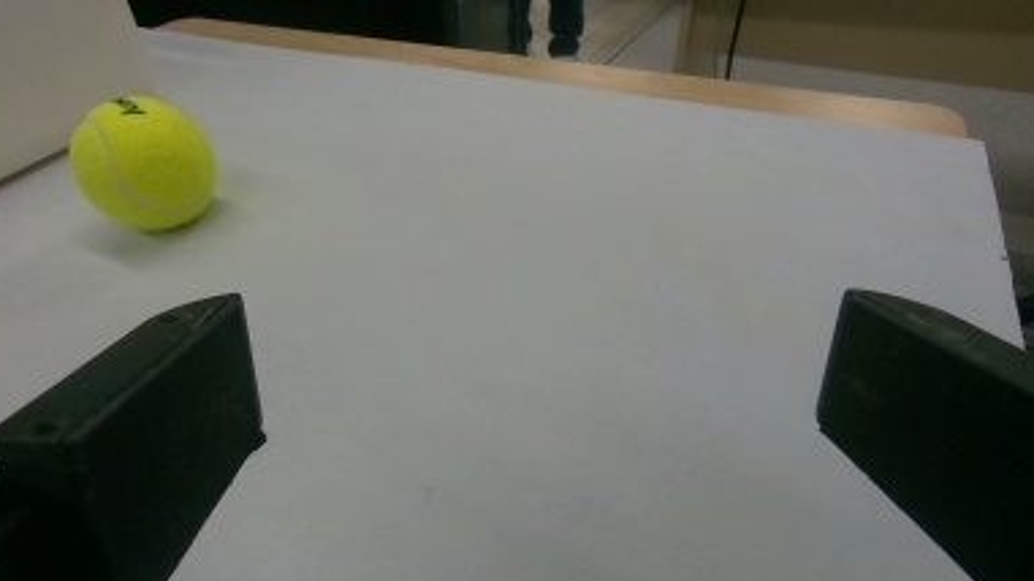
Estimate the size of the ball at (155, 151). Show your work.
Actual span ≈ 6.5 cm
Endpoints: (98, 209), (190, 117)
Span in the image = sqrt((190 - 98)^2 + (209 - 117)^2) = 130 px
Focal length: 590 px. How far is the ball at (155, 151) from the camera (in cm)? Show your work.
Depth = focal length * actual span / span in the image = 590 * 6.5 / 130 = 29.5 cm
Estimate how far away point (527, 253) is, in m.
0.287
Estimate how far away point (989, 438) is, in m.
0.067
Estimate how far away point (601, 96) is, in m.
0.424
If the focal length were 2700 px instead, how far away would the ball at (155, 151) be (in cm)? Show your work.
Depth = focal length * actual span / span in the image = 2700 * 6.5 / 130 = 135.0 cm
